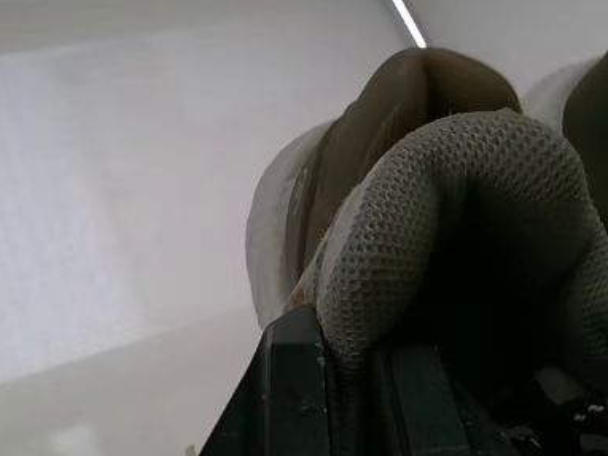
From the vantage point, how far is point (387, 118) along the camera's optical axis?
0.392 feet

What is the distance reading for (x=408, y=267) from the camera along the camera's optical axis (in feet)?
0.257

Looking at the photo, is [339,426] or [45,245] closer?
[339,426]

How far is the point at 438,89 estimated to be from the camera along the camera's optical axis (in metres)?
0.122

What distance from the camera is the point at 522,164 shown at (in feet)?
0.267

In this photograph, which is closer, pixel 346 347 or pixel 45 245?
pixel 346 347

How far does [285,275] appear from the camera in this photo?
5.58 inches

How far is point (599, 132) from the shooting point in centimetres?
20.6

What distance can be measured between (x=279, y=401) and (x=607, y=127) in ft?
0.567

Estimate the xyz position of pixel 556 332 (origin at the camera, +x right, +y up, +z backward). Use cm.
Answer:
(3.6, -1.5, -9.1)

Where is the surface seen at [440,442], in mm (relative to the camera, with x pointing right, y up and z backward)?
(15, -23, -66)

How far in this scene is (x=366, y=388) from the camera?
7.7cm

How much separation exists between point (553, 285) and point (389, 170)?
0.098ft

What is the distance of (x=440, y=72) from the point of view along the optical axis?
12.4cm

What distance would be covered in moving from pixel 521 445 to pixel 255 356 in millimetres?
36

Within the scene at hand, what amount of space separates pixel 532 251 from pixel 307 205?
0.200 feet

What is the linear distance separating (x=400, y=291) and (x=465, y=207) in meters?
0.015

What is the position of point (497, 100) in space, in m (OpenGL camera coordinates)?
(0.037, 0.024, -0.124)

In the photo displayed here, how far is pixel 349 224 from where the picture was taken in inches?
3.20

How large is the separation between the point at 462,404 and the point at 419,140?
34mm
